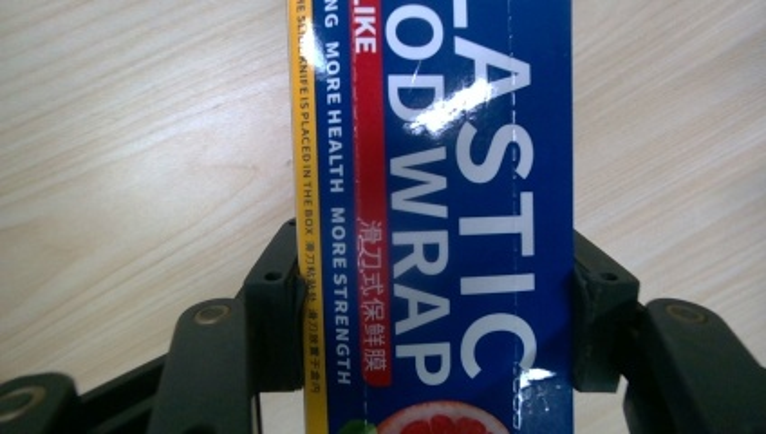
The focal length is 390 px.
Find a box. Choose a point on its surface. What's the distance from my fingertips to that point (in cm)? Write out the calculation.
Where the fingertips would meet: pixel (416, 243), depth ≈ 11.4 cm
Box: pixel (432, 80), depth ≈ 7.3 cm
Ahead = object depth − fingertip depth = 7.3 − 11.4 = -4.1 cm
Right of the fingertips ≈ 0.0 cm
Down from the fingertips ≈ -3.3 cm
Distance = √(ahead² + right² + down²) = √((-4.1)² + 0.0² + (-3.3)²) = 5.3 cm
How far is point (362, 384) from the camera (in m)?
0.075
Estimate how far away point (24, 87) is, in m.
0.145
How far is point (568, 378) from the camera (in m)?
0.075
